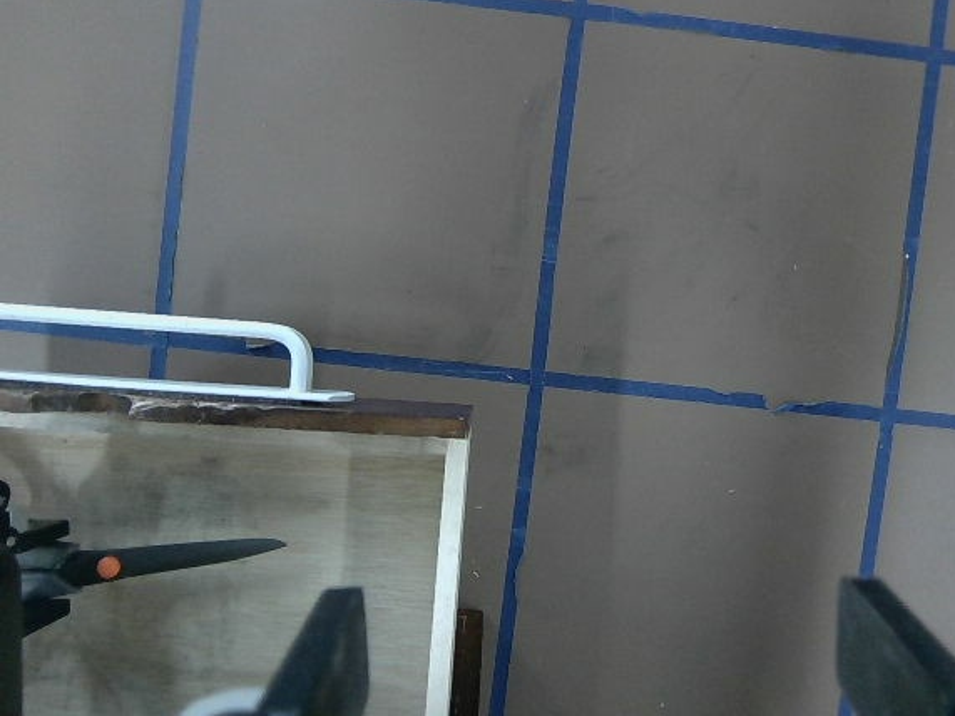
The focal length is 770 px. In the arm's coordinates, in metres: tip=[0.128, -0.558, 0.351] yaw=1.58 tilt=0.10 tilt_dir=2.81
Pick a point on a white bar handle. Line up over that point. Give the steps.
White bar handle: at (136, 322)
Where the gripper would land: (542, 402)
Gap right in the image ~ -0.185 m
Gap up in the image ~ 0.059 m
Image right, in the arm's axes = (cos(yaw), sin(yaw)) = (cos(1.58), sin(1.58)) = (-0.009, 1.000)
Image up, in the arm's axes = (-sin(yaw), cos(yaw)) = (-1.000, -0.009)
Move = gap right * image right + gap up * image up = -0.185 * (-0.009, 1.000) + 0.059 * (-1.000, -0.009) = (-0.057, -0.186) m
Target = tip + move = (0.128, -0.558) + (-0.057, -0.186) = (0.071, -0.744) m
Distance to move = sqrt((-0.057)**2 + (-0.186)**2) = 0.195 m
Lined up before the move (within 0.02 m)? 0.195 >= 0.02, so no
